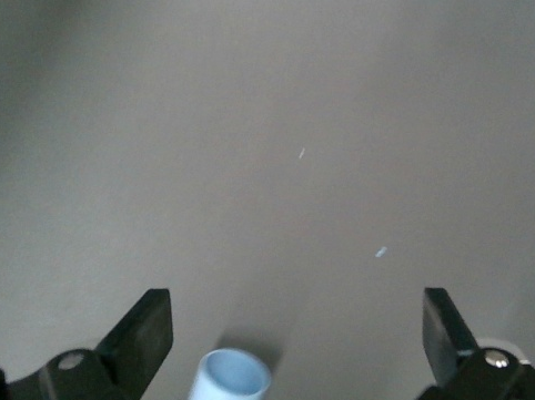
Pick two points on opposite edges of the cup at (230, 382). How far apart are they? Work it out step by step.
True span ~ 9.0 cm
Edges: (193, 382), (271, 382)
Apparent span = 271 - 193 = 78 px
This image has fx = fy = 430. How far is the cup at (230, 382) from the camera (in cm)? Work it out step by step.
Depth = focal length * true span / apparent span = 430 * 9.0 / 78 = 49.6 cm
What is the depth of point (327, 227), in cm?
53.4
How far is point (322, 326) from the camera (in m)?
0.539
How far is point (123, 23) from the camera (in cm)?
48.9
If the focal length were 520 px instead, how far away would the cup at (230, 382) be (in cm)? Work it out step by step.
Depth = focal length * true span / apparent span = 520 * 9.0 / 78 = 60.0 cm
